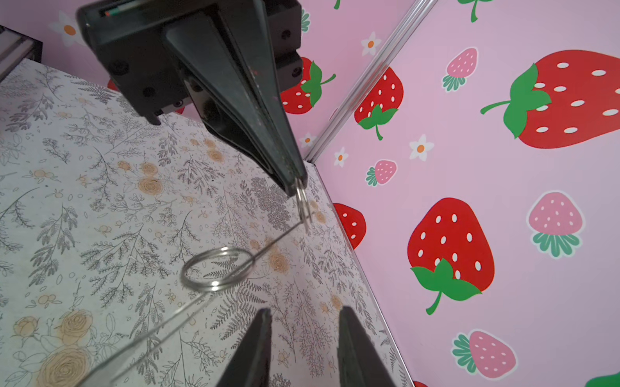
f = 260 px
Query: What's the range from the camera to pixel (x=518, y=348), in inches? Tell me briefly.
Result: From where the picture was taken, pixel (x=518, y=348) is about 17.7 in away.
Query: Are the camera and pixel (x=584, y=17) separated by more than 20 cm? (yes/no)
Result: yes
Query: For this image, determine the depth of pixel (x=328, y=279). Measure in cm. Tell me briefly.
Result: The distance between the lens and pixel (x=328, y=279) is 57.4 cm.
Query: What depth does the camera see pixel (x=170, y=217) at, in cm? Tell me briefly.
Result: From the viewpoint of this photo, pixel (x=170, y=217) is 44.1 cm away.
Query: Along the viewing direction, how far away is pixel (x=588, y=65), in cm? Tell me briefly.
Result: The range from the camera to pixel (x=588, y=65) is 43.4 cm.
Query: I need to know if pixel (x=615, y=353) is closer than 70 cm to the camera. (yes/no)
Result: yes
